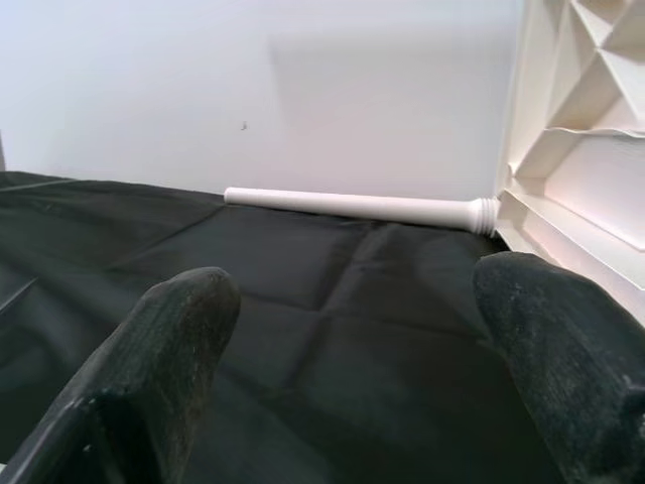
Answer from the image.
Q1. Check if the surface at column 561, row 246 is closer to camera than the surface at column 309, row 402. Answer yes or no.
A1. no

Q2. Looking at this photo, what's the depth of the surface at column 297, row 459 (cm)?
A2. 15.5

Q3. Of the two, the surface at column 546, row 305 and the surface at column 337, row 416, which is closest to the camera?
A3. surface at column 546, row 305

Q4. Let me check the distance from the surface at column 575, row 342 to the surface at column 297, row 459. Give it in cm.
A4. 12.4

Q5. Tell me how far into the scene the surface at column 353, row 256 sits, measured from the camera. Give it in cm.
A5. 42.7

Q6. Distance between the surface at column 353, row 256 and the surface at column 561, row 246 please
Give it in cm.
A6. 19.7

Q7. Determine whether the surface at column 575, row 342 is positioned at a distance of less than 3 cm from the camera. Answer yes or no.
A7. no

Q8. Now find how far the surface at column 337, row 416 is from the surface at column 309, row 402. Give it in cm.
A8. 1.5

